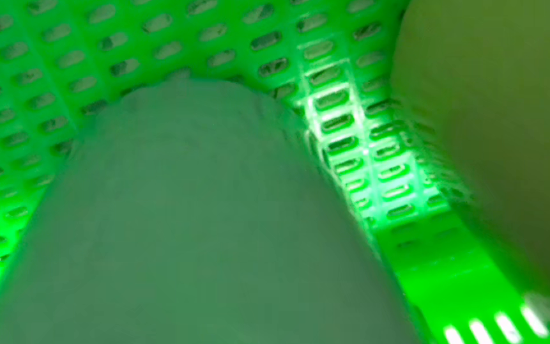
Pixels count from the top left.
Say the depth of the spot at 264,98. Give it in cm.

11.0

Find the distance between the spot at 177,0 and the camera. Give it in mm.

96

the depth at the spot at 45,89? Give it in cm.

10.0

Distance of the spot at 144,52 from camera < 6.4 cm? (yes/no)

No

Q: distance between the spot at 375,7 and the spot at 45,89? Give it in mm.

84

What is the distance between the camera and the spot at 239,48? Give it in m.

0.104

